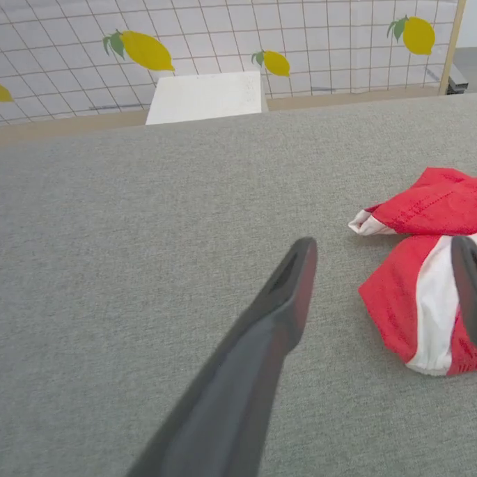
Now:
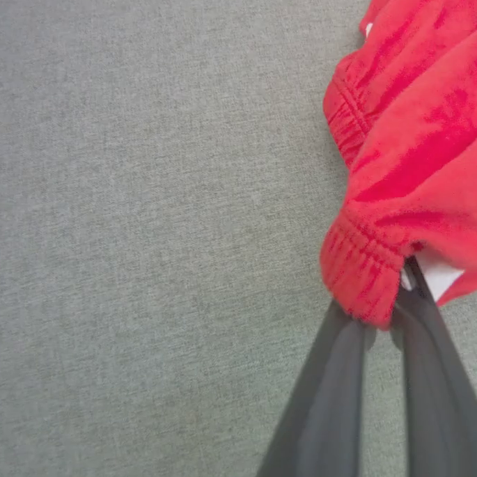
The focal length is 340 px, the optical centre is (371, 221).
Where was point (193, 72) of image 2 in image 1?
[192, 253]
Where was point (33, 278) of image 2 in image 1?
[9, 446]
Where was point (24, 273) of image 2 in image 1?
[3, 440]
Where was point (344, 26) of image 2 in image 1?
[325, 213]
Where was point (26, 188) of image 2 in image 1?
[26, 354]
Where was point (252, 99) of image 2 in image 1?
[238, 277]
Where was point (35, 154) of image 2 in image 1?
[42, 322]
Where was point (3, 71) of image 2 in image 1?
[36, 244]
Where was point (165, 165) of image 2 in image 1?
[150, 339]
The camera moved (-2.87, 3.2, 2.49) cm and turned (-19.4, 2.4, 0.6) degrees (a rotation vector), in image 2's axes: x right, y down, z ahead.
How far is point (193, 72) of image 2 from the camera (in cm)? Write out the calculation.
Same point in image 1: (192, 253)
Lens distortion: small
Corrected for the turn = (192, 253) rotated by (19.4, -2.4, -0.6) degrees = (168, 138)
Shift in y = 138 - 72 = 66 px
Pixels from centre = 138 - 221 = -83 px
Depth = (focal length * move down - pixels from centre * move ahead) / shift = (340 * 3.2 - (-83) * 2.49) / 66 = (1088 - (-206.67)) / 66 = 1294.67 / 66 = 19.6 cm
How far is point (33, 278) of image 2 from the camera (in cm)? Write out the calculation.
Same point in image 1: (9, 446)
Lens distortion: too large to triangulate
Estimated depth ≈ 15.7 cm
